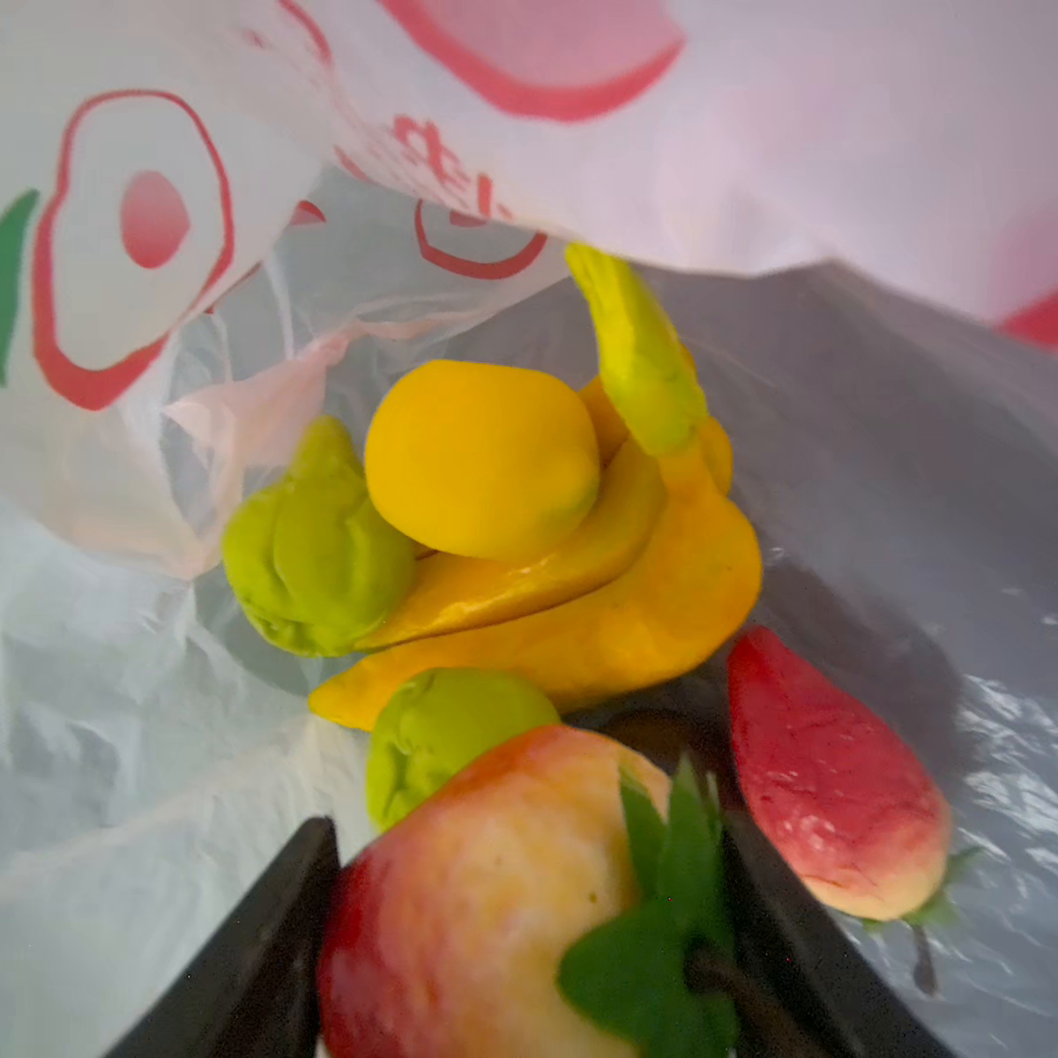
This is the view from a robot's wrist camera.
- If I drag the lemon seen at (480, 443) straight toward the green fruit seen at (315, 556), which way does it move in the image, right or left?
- left
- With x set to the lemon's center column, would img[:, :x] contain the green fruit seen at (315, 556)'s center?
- yes
